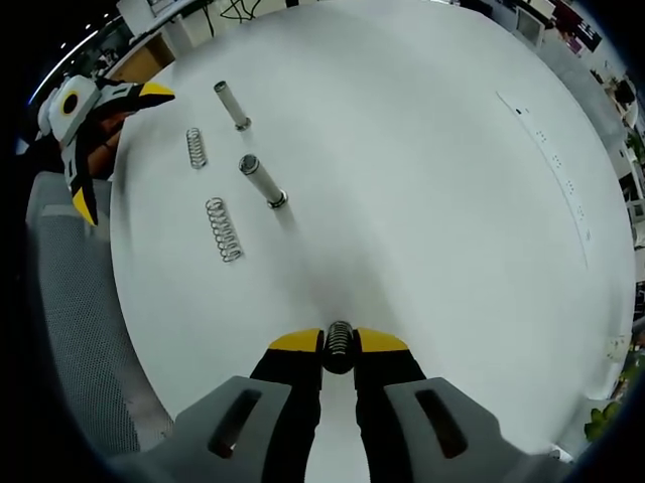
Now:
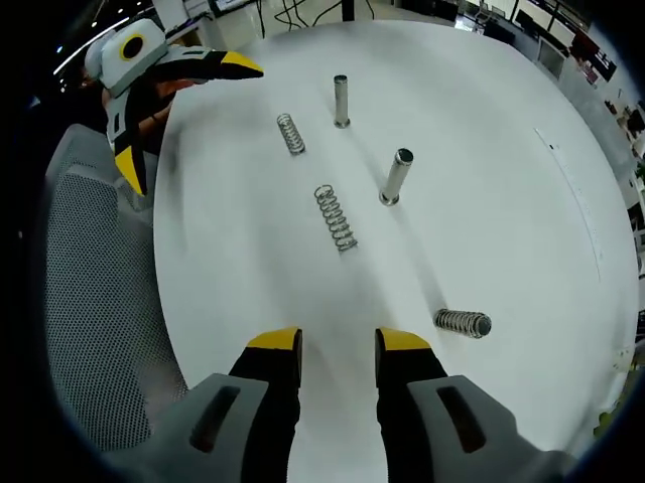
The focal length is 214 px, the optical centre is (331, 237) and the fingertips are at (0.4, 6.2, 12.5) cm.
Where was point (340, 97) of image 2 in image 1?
[226, 102]
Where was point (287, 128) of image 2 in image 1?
[194, 141]
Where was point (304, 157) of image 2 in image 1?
[207, 169]
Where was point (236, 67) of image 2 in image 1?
[152, 96]
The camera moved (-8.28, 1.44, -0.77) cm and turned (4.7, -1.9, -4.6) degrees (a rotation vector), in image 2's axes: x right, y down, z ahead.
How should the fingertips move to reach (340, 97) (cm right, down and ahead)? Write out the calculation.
Match in image 1: (226, 102)
Lens distortion: too large to triangulate
Depth by eye ≈ 16.0 cm
Right of the camera ≈ 0.8 cm
Down from the camera ≈ -12.4 cm
Offset = (right, down, depth) - fingertips = (0.8, -12.4, 16.0) - (0.4, 6.2, 12.5) = (0.4, -18.6, 3.5) cm
Between the fingers? no
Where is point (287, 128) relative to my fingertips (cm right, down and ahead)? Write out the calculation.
Match in image 1: (194, 141)
Lens distortion: too large to triangulate
Depth by eye ≈ 19.1 cm
Right of the camera ≈ -4.4 cm
Down from the camera ≈ -10.9 cm
Offset = (right, down, depth) - fingertips = (-4.4, -10.9, 19.1) - (0.4, 6.2, 12.5) = (-4.8, -17.1, 6.6) cm
Between the fingers? no
